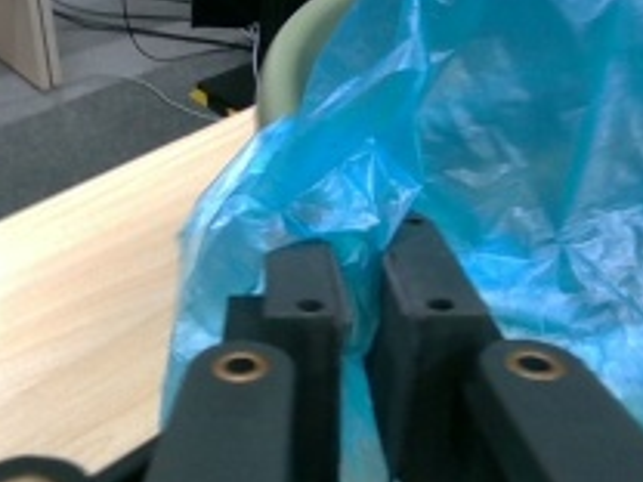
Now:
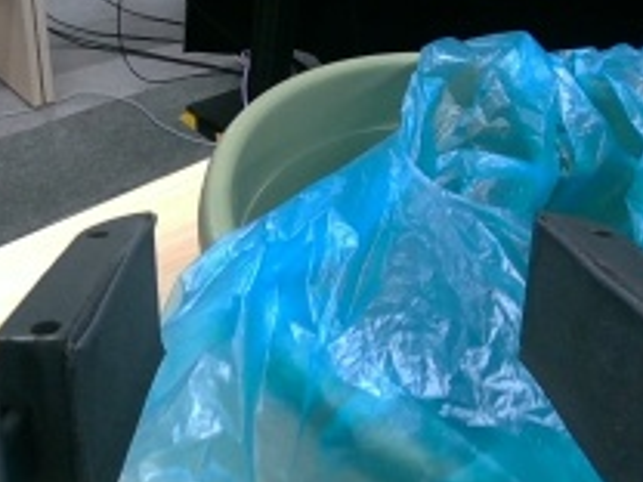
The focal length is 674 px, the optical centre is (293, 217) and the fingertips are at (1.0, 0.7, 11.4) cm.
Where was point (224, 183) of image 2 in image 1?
[289, 68]
